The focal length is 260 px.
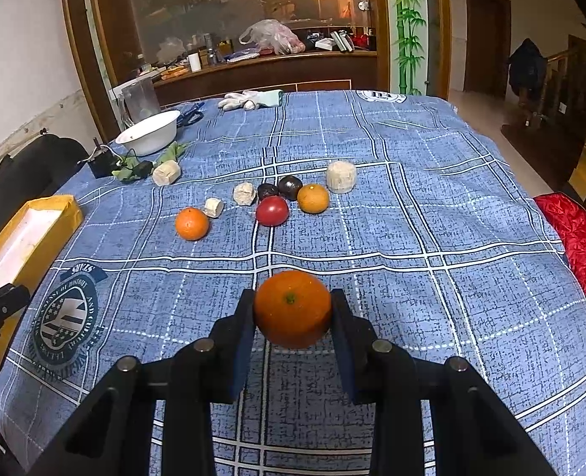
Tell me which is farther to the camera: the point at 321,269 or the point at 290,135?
the point at 290,135

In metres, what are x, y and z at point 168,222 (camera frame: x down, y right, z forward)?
(-0.018, -0.149, 0.286)

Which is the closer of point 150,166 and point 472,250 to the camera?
point 472,250

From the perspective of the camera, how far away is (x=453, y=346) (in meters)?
0.149

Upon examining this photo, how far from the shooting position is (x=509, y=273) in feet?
0.556

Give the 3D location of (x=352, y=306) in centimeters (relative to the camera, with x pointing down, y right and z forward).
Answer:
(5.2, 4.5, 19.0)

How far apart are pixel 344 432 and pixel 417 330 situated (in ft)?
0.288

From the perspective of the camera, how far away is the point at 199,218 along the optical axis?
0.819 feet

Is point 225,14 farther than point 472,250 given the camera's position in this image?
Yes

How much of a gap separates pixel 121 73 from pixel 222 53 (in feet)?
1.797

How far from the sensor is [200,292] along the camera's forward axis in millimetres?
213

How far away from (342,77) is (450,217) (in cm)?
79.7

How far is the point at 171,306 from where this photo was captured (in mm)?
203

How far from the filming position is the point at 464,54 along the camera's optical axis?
2658mm

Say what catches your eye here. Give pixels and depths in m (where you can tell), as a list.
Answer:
- orange [293,312]: 0.097 m
- red cloth [581,249]
- red fruit [272,210]: 0.248 m

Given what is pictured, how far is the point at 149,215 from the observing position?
30.3cm

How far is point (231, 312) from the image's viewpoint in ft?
0.641

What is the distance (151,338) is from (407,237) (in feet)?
0.792
